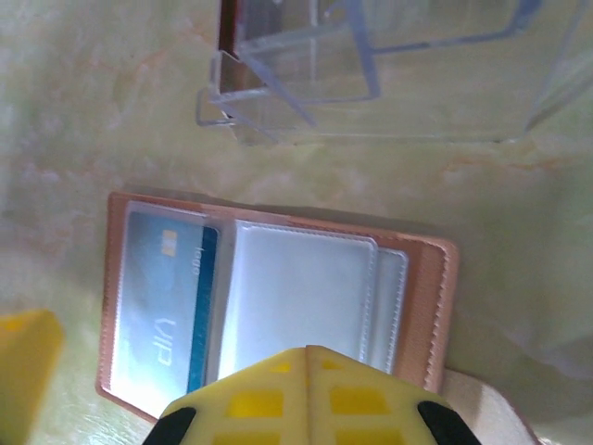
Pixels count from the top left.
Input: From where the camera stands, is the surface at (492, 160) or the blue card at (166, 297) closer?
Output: The surface at (492, 160) is in front.
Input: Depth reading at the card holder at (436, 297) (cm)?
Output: Roughly 11.5cm.
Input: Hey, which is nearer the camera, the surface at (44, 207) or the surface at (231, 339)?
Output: Going with the surface at (231, 339).
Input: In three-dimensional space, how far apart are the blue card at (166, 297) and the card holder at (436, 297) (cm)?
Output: Just about 11.1cm.
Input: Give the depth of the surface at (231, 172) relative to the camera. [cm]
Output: The camera is 15.3cm from the surface at (231, 172).
